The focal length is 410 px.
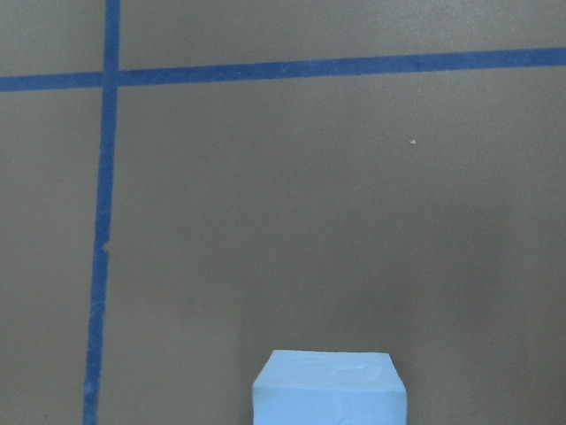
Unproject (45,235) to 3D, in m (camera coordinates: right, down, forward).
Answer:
(-0.134, 0.014, 0.230)

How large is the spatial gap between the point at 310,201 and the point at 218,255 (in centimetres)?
5.7

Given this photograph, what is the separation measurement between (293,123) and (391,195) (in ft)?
0.21

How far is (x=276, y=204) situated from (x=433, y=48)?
0.12 meters

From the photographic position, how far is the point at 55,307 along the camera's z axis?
0.23 metres

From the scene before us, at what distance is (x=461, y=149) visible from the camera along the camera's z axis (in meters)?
0.21

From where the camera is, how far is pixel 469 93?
0.696 ft

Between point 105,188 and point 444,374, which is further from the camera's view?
point 105,188

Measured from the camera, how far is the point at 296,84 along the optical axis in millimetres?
220

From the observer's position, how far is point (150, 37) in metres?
0.23

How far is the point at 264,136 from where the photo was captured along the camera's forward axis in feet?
0.72

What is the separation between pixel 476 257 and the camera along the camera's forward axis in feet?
0.68

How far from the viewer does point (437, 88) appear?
214mm

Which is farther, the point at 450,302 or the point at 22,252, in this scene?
the point at 22,252

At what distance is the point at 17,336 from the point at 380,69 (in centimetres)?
24.9

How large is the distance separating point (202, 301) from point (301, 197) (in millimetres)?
76

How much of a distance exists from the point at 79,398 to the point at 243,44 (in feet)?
0.70

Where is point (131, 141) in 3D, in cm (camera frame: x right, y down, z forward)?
(-8.4, -3.9, 22.7)

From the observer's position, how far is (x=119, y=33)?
23.1cm

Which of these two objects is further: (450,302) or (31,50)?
(31,50)

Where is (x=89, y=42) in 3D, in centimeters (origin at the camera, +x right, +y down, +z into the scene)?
(-11.0, -9.6, 23.2)
